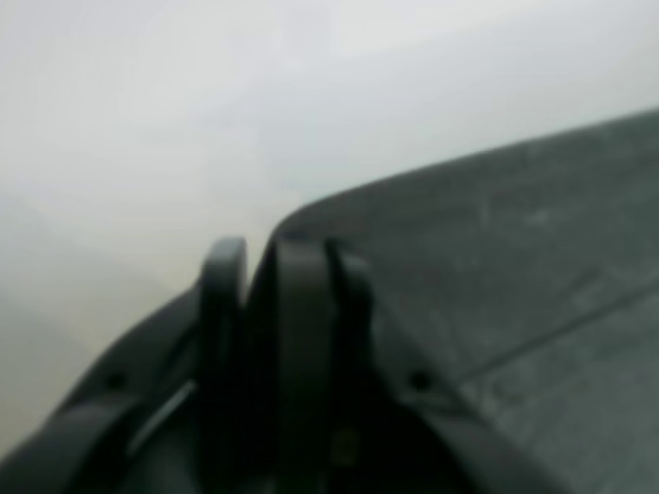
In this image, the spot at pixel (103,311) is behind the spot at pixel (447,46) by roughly 3.4 inches.
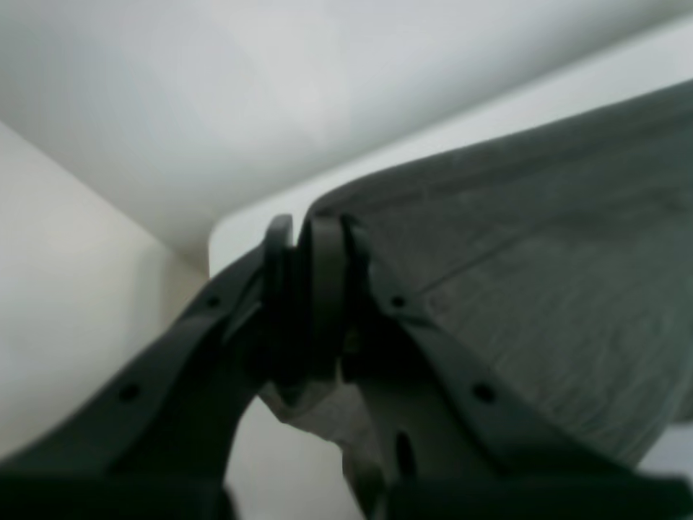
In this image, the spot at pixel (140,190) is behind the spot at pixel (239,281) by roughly 21.5 inches.
